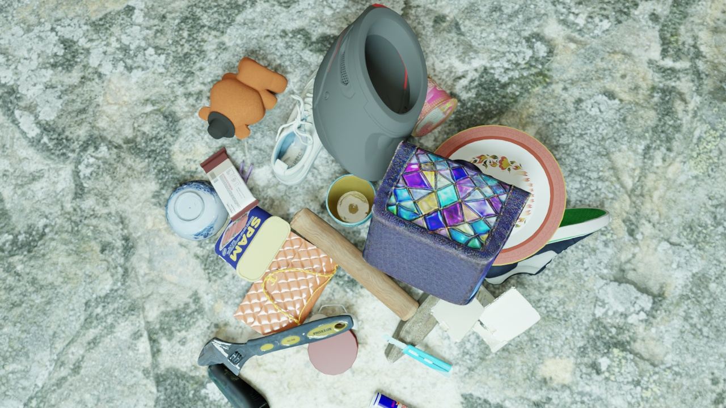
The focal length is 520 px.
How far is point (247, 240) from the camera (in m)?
0.86
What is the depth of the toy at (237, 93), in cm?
92.7
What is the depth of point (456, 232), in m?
0.70
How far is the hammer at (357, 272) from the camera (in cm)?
86.9
